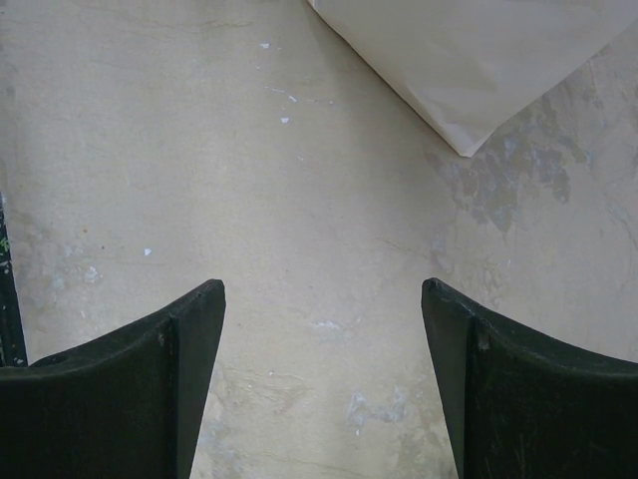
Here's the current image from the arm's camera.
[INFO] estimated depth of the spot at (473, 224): 39 centimeters.
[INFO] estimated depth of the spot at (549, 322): 40 centimeters.
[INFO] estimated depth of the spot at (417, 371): 36 centimeters.
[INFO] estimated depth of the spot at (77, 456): 7 centimeters.
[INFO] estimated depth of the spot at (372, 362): 35 centimeters.
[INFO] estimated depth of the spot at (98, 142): 32 centimeters.
